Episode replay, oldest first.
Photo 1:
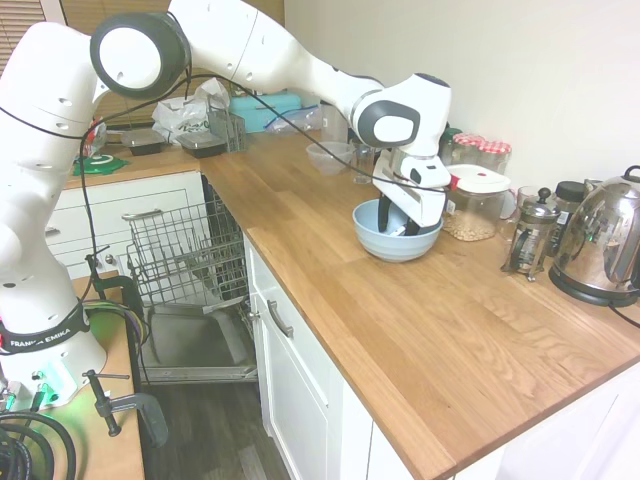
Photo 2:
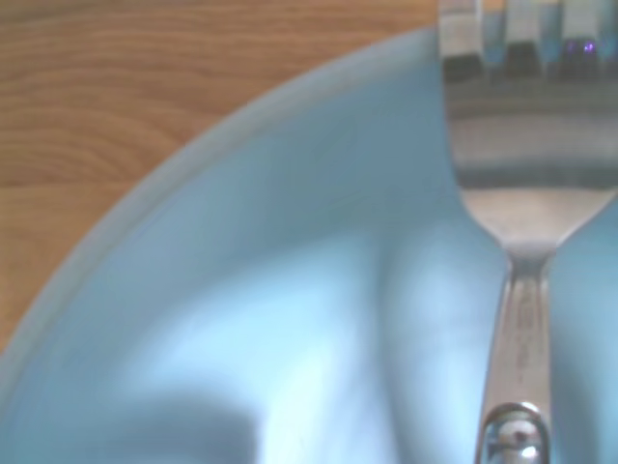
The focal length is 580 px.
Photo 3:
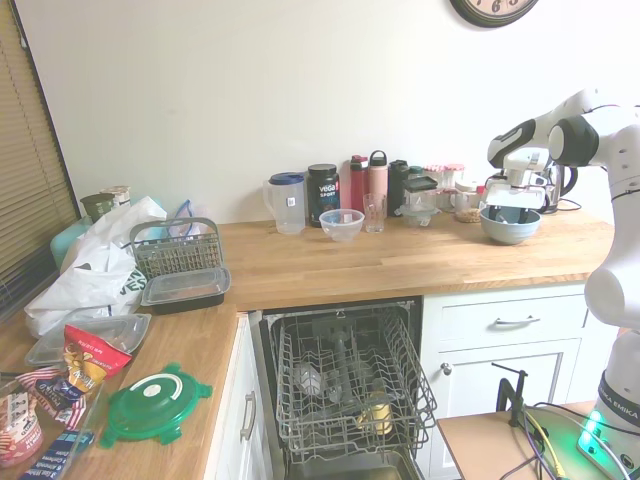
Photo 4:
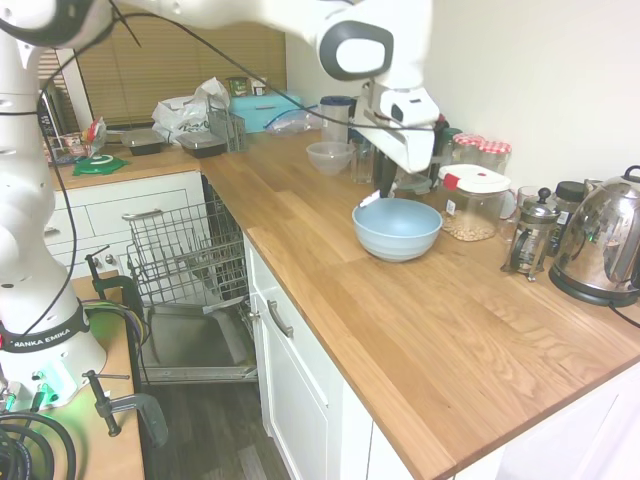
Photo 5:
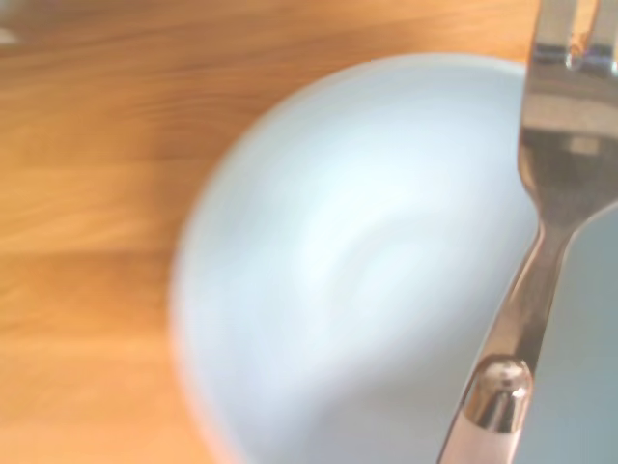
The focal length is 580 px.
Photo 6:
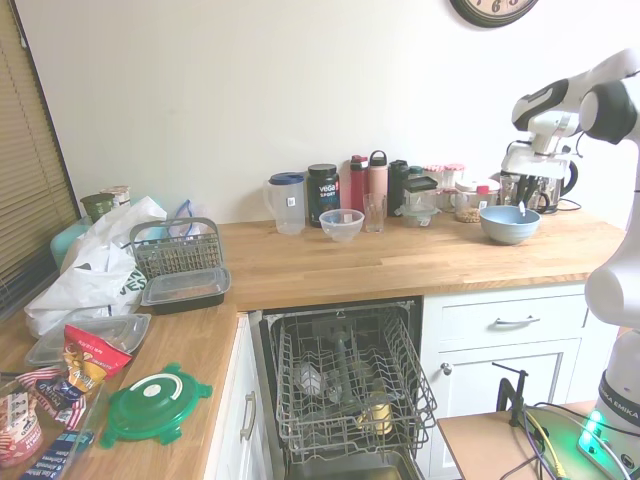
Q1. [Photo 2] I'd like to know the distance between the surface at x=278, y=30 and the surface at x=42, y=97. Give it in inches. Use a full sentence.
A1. The vector from the surface at x=278, y=30 to the surface at x=42, y=97 has a length of 3.2 inches.

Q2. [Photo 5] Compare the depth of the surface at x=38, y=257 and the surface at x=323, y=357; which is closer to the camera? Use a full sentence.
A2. Of the surface at x=323, y=357 and the surface at x=38, y=257, the one nearer the lens is the surface at x=323, y=357.

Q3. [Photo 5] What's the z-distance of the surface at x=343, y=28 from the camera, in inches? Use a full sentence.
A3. The range from the camera to the surface at x=343, y=28 is 13.3 inches.

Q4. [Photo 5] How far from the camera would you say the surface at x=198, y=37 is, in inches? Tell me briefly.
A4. The surface at x=198, y=37 is at a depth of 13.9 inches.

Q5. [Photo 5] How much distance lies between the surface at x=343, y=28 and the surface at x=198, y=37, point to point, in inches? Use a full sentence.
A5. The real-world distance between the surface at x=343, y=28 and the surface at x=198, y=37 is approximately 3.5 inches.

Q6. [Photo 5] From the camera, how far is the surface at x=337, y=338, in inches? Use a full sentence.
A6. From the lens, the surface at x=337, y=338 is about 12.1 inches away.

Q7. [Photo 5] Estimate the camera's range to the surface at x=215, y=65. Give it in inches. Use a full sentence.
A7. The camera is separated from the surface at x=215, y=65 by 13.8 inches.

